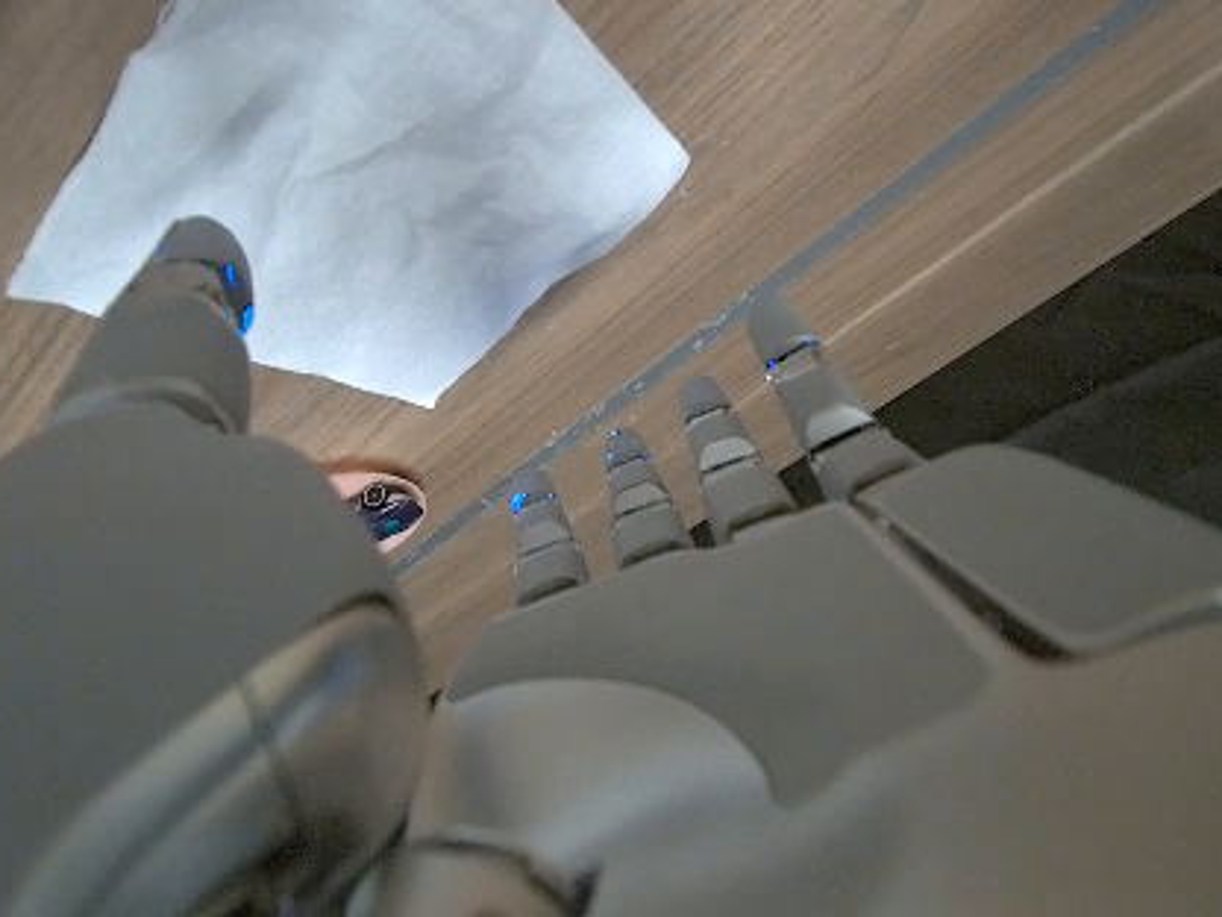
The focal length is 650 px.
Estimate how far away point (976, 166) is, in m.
0.306
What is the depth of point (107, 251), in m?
0.178
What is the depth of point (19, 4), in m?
0.132
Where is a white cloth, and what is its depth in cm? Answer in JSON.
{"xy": [371, 107], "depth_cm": 17.2}
